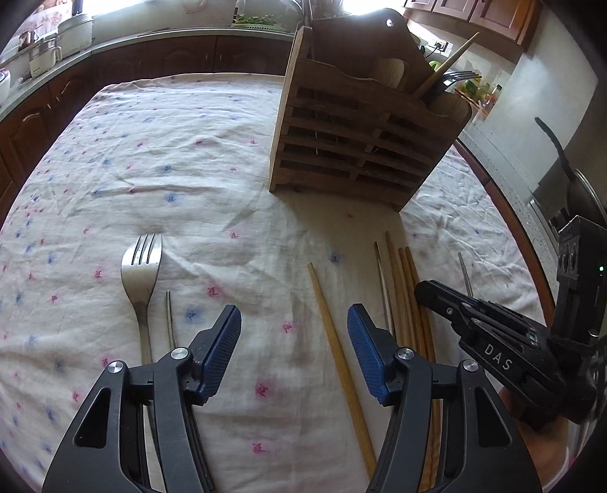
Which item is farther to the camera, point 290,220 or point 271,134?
point 271,134

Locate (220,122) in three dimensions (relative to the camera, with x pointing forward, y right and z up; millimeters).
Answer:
(243, -86, 152)

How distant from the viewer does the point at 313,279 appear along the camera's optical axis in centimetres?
15.9

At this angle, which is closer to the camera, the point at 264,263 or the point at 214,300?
the point at 214,300

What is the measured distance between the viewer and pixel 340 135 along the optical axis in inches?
6.06

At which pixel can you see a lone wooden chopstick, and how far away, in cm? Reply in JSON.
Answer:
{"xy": [334, 341], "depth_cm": 13.9}

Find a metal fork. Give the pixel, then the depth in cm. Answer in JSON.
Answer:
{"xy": [141, 273], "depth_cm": 12.0}

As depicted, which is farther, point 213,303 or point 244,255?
point 244,255

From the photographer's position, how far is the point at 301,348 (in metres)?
0.133

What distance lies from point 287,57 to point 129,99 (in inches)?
35.87

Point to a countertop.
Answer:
(113, 41)

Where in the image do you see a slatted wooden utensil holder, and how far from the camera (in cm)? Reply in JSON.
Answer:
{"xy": [356, 137], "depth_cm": 15.5}

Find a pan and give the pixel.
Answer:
(582,195)

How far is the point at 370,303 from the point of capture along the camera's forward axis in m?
0.160

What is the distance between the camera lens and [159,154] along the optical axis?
19.4 cm

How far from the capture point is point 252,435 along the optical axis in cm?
9.7

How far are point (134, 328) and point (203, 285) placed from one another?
0.054 meters

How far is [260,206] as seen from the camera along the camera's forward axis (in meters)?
0.185

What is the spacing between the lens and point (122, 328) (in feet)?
0.358

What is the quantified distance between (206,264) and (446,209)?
0.954ft

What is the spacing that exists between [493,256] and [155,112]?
0.508 m

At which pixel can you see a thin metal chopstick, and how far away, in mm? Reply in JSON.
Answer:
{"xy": [170, 318], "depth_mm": 121}

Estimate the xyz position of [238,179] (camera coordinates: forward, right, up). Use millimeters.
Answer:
(197, -48, 61)
